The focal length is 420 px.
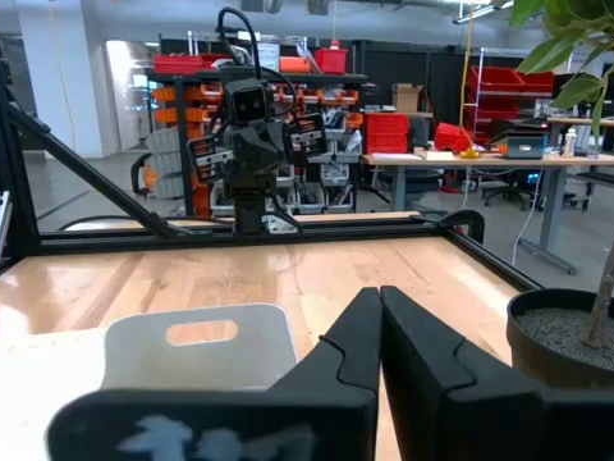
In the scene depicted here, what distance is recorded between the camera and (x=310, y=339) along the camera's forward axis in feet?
1.43

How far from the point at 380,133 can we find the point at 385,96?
1841 millimetres

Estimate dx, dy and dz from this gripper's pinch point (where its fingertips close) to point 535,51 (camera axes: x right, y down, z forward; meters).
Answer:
(0.120, -0.127, 0.132)

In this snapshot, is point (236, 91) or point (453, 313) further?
point (236, 91)

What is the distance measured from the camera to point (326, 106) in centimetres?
215.8

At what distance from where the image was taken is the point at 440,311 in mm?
482

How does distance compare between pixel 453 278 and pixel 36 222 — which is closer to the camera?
pixel 453 278

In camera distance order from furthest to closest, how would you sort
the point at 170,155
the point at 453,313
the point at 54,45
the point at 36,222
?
the point at 54,45 > the point at 170,155 > the point at 36,222 > the point at 453,313

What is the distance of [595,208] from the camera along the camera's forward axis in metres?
3.68

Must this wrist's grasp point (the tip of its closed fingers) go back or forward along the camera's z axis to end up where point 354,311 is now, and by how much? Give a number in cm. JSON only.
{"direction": "back", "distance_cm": 2.2}

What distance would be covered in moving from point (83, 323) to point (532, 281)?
21.66 inches

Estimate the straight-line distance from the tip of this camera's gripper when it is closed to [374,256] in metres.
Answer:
0.55

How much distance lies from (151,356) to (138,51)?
16.873 ft

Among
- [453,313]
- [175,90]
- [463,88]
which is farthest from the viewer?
[463,88]

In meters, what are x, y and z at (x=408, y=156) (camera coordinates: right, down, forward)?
(0.568, -0.409, 2.261)

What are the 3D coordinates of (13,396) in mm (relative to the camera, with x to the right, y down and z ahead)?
(-237, 134, 350)

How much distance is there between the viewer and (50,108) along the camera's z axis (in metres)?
4.39

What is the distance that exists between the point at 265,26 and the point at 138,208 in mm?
4188

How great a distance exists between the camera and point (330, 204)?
7.480 feet

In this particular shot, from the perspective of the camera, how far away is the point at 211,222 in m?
0.78

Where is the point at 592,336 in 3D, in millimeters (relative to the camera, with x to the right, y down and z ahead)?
(198, 73, 270)

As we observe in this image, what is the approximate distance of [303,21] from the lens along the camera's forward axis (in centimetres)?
431.3

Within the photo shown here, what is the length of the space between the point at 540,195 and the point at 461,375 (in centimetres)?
382.8

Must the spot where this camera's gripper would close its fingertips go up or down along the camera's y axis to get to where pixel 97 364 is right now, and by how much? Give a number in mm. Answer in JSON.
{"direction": "down", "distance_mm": 103}

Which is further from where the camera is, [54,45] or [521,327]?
[54,45]

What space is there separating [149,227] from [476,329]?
20.32 inches

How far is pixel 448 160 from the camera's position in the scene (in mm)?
2187
